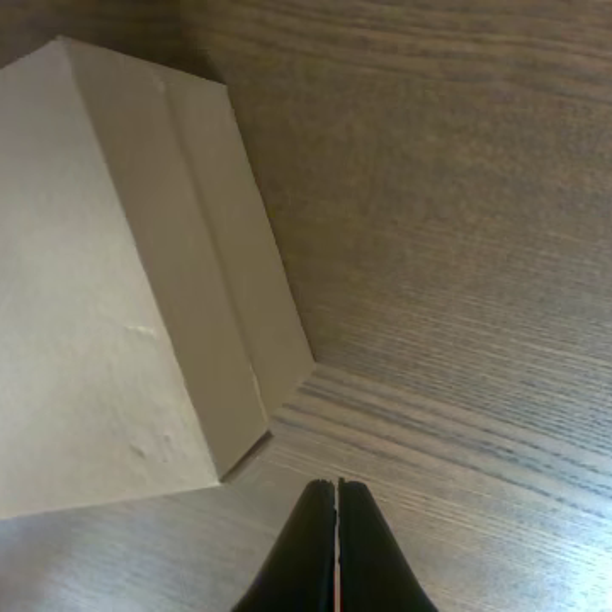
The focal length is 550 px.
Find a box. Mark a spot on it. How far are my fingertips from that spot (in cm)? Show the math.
Where the fingertips would meet: at (337, 506), depth: about 9.5 cm
Box: at (55, 351), depth: about 17.1 cm
Ahead = object depth - fingertip depth = 17.1 - 9.5 = 7.6 cm
Right of the fingertips: about -8.8 cm
Down from the fingertips: about -2.0 cm
Total distance = sqrt(ahead^2 + right^2 + down^2) = sqrt(7.6^2 + (-8.8)^2 + (-2.0)^2) = 11.8 cm
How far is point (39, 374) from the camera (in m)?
0.175
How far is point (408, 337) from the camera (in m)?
0.246
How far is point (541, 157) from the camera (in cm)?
21.5
